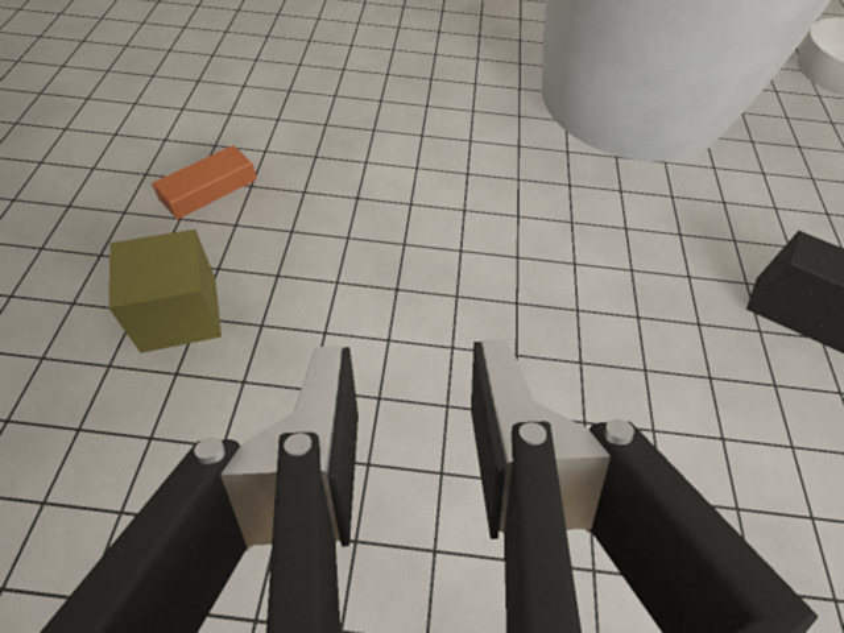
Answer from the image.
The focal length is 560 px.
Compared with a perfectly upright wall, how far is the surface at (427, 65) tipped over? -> 90°
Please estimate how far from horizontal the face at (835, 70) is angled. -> 86°
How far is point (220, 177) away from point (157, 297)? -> 0.110 m
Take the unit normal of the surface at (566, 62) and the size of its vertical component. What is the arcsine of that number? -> 9°
